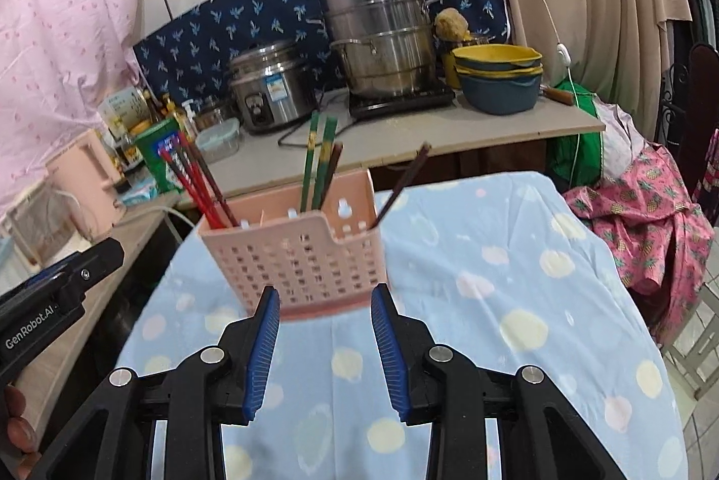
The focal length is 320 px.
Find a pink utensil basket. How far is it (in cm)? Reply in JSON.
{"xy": [324, 262], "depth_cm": 31.9}
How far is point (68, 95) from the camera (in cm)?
71.8
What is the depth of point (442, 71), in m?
0.886
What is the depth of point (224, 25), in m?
0.956
